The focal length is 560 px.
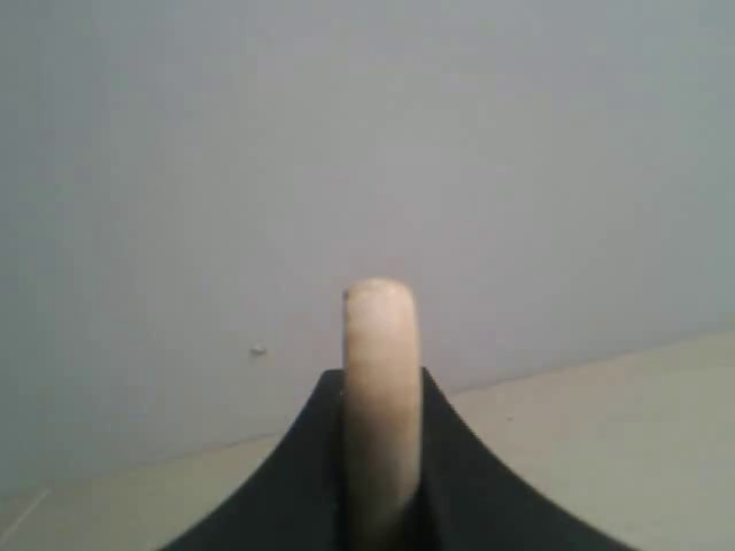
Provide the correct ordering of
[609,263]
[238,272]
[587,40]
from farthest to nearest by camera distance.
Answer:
[238,272] > [609,263] > [587,40]

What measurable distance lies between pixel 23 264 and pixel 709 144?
2.485 feet

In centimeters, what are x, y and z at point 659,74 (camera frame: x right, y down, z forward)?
(24.6, -15.0, 47.8)

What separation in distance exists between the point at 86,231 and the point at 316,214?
28.1cm

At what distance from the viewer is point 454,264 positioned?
1.962ft

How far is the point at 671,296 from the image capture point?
56.4 cm

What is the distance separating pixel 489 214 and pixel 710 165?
0.194 metres

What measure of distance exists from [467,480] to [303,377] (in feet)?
2.124

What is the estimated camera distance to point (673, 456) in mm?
457

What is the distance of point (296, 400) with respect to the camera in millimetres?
724

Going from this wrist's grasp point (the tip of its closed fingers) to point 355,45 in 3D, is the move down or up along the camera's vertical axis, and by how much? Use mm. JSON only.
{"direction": "up", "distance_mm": 223}

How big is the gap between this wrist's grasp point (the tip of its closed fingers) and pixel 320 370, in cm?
59.0

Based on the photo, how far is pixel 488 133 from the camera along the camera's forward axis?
530 mm

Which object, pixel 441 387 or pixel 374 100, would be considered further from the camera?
pixel 441 387

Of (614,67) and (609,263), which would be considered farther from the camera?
(609,263)

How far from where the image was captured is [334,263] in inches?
24.64

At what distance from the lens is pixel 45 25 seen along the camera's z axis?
0.560 meters

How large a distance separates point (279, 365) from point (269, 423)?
0.096 meters

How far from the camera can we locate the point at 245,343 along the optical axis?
0.700 m

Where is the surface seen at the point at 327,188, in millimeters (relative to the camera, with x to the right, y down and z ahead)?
(-40, -67, 588)

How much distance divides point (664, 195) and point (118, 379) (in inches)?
26.81

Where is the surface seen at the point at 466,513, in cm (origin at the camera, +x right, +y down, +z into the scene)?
(1.2, 3.2, 7.0)

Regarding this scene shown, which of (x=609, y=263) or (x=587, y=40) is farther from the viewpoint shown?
(x=609, y=263)

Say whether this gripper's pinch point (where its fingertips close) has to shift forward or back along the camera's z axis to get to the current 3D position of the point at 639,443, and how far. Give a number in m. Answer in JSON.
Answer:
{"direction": "forward", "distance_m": 0.363}

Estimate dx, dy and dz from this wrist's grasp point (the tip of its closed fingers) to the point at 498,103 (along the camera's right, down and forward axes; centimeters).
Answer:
(11.9, -17.0, 39.6)

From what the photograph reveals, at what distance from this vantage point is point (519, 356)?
2.067 feet

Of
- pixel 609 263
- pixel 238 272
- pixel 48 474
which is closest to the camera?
pixel 609 263
